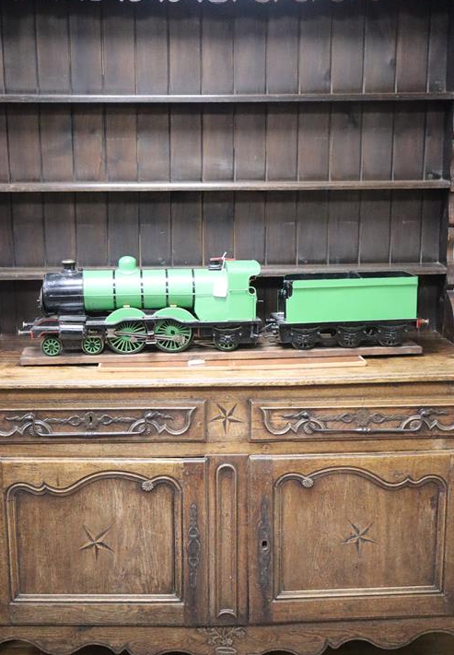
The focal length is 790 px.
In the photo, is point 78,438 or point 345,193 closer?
point 78,438

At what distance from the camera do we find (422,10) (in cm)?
280

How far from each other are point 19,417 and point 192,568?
71cm

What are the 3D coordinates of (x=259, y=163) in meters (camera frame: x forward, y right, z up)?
(2.90, 0.12, 0.60)

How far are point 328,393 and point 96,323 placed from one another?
771mm

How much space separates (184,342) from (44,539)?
2.47ft

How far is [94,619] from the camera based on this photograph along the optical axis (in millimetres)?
2479

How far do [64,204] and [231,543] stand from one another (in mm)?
1359

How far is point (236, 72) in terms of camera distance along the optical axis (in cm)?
284

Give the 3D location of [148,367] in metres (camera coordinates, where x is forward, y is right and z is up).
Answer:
(2.45, -0.24, -0.12)

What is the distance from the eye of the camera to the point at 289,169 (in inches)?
115

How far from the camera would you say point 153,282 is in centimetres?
260

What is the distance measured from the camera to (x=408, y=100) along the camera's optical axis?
111 inches

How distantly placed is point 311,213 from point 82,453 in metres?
1.23

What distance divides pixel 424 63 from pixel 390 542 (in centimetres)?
167

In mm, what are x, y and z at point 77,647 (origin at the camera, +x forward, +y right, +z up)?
(2495, -470, -1007)

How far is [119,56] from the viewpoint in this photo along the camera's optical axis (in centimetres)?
281

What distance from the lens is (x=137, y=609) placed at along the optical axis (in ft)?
8.10

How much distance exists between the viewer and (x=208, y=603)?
2469 millimetres
